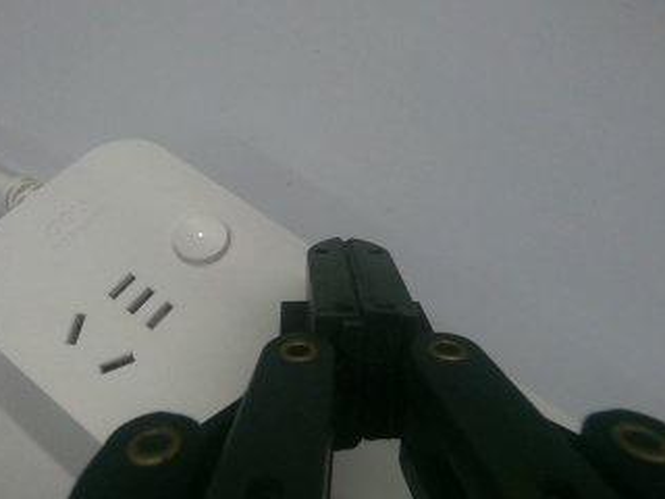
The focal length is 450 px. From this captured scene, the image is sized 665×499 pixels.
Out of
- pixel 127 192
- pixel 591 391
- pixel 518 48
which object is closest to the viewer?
pixel 127 192

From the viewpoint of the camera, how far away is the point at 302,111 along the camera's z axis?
7.34 inches

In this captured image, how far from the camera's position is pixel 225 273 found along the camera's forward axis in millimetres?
113

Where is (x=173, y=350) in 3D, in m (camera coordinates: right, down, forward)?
(-0.037, 0.023, 0.102)

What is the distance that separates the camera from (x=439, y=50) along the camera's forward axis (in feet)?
0.70

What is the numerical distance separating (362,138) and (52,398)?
0.14 meters

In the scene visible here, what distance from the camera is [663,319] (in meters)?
0.16

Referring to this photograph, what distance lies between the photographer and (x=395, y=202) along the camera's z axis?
17.1 centimetres

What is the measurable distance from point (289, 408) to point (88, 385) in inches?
2.52

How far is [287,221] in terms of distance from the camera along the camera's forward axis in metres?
0.16

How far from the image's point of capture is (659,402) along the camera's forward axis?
149 millimetres

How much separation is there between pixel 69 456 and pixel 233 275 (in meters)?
0.07

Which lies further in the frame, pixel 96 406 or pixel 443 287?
pixel 443 287

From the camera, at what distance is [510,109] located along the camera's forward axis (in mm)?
203

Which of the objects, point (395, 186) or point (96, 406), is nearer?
point (96, 406)

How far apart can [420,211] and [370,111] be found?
5.1cm

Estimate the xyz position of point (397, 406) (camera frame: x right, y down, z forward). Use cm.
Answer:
(1.0, 2.5, 7.2)

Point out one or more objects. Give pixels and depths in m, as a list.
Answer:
- strip [94,312]: 0.103 m
- round button [200,238]: 0.116 m
